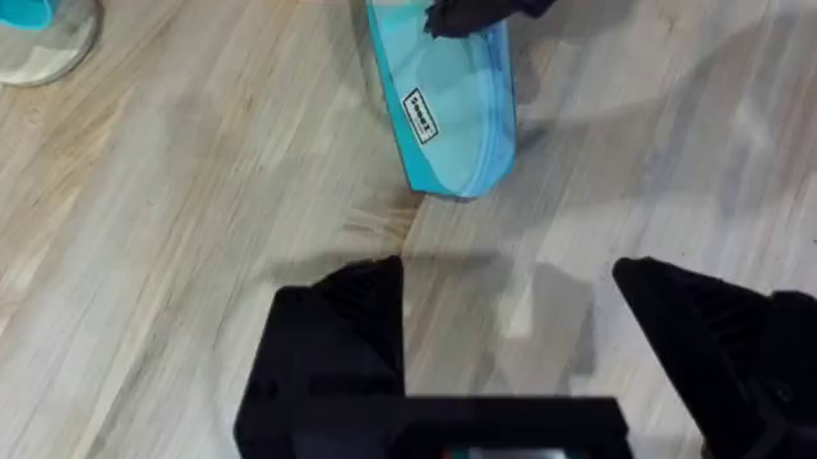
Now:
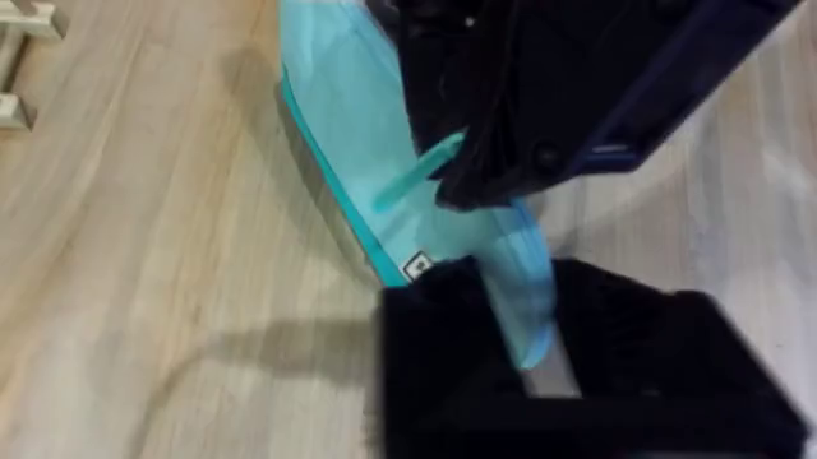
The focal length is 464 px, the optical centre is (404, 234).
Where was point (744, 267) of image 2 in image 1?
[681, 188]
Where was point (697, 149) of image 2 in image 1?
[684, 86]
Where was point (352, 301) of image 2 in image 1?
[366, 126]
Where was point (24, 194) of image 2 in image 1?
out of view
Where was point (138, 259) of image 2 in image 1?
[216, 50]
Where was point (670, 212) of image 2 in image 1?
[639, 130]
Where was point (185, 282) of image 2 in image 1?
[247, 77]
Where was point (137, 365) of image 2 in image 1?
[200, 126]
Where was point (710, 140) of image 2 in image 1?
[698, 82]
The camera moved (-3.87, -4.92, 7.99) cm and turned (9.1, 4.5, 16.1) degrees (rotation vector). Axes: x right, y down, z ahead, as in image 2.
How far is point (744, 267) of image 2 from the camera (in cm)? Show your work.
Same point in image 1: (681, 188)
Lens distortion: small
Without the rotation = (681, 188) rotated by (-9.1, -4.5, -16.1) degrees = (618, 195)
Shift in x = 618 - 744 = -126 px
Pixels from centre = 618 - 404 = 214 px
Depth = (focal length * move right - pixels from centre * move ahead) / shift = (464 * (-3.87) - 214 * 7.99) / (-126) = (-1795.68 - 1709.86) / (-126) = -3505.54 / (-126) = 27.8 cm
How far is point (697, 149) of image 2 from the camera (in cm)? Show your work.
Same point in image 1: (684, 86)
Lens distortion: small
Without the rotation = (684, 86) rotated by (-9.1, -4.5, -16.1) degrees = (588, 107)
Shift in x = 588 - 697 = -109 px
Pixels from centre = 588 - 404 = 184 px
Depth = (focal length * move right - pixels from centre * move ahead) / shift = (464 * (-3.87) - 184 * 7.99) / (-109) = (-1795.68 - 1470.16) / (-109) = -3265.84 / (-109) = 30.0 cm
